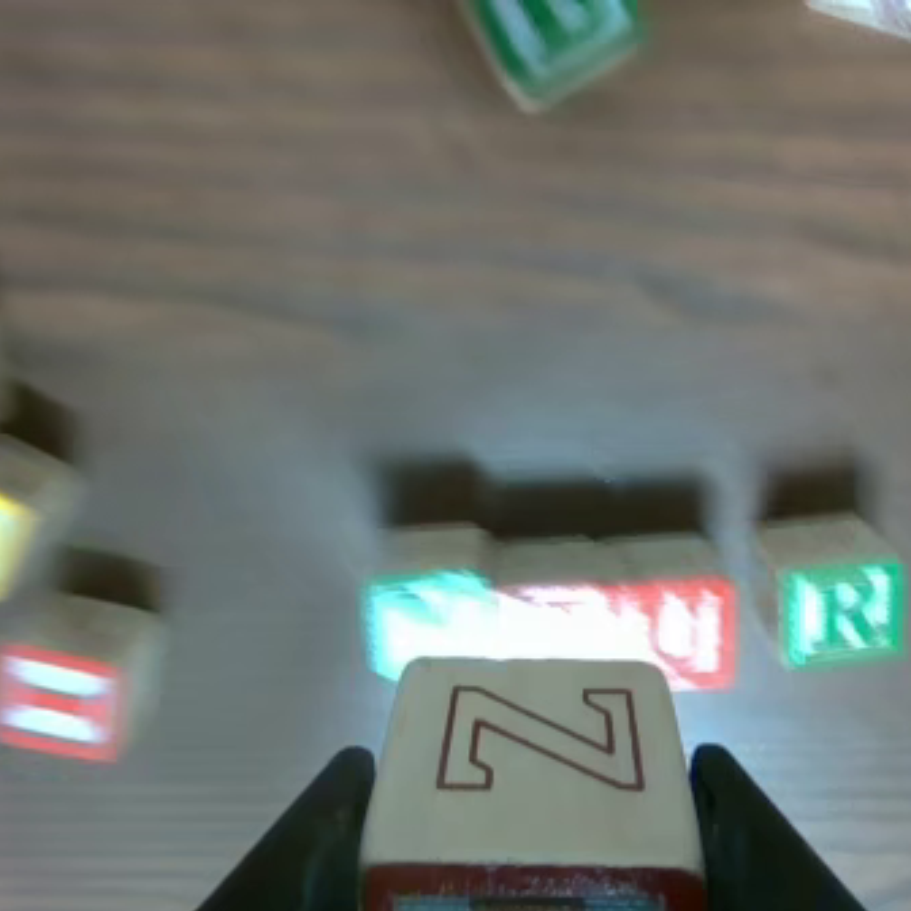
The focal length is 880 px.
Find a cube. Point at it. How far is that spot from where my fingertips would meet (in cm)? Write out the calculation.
Where the fingertips would meet: at (504, 801), depth ~ 9.5 cm
Cube: at (535, 866), depth ~ 7.2 cm
Forward = object depth - fingertip depth = 7.2 - 9.5 = -2.3 cm
Right of the fingertips ~ 0.3 cm
Down from the fingertips ~ -0.3 cm
Straight-line distance = sqrt(forward**2 + right**2 + down**2) = sqrt((-2.3)**2 + 0.3**2 + (-0.3)**2) = 2.3 cm
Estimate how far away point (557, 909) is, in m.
0.074
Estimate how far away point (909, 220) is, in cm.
22.1
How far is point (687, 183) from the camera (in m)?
0.218
